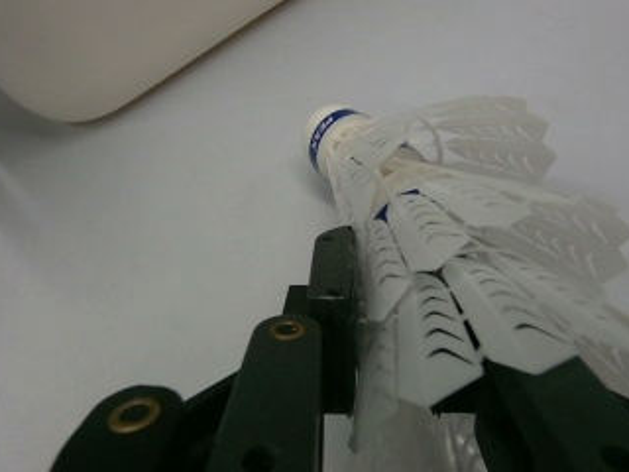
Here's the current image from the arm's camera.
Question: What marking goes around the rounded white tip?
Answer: a blue band with lettering

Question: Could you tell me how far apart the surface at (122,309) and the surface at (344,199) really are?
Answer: 3.4 inches or so.

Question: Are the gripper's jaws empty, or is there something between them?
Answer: something is between them

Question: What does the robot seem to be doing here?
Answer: It seems to be gripping some stacked shuttlecocks.

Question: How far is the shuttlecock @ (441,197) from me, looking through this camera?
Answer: Around 3.5 inches.

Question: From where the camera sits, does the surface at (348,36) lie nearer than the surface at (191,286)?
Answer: No.

